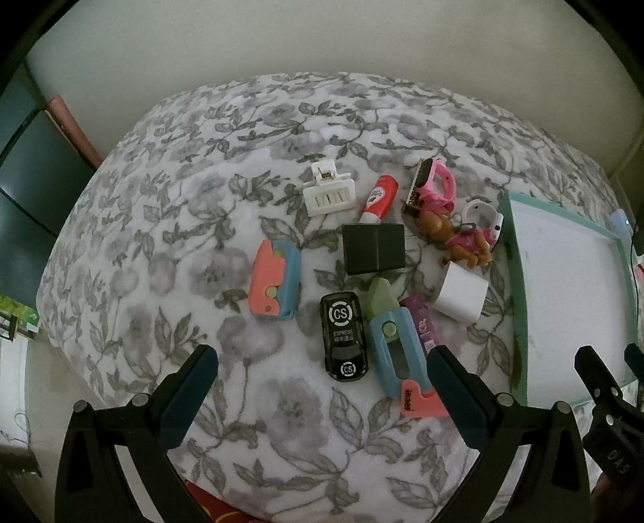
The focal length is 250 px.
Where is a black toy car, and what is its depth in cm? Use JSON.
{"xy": [341, 315], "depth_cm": 18.6}
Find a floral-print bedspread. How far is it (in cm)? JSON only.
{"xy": [146, 276], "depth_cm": 25.3}
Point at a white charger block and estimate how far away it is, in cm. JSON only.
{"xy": [459, 300], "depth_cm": 18.0}
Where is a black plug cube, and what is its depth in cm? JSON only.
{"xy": [372, 248], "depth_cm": 19.9}
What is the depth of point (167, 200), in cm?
29.8
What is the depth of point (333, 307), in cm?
18.9
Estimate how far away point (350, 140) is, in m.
0.296
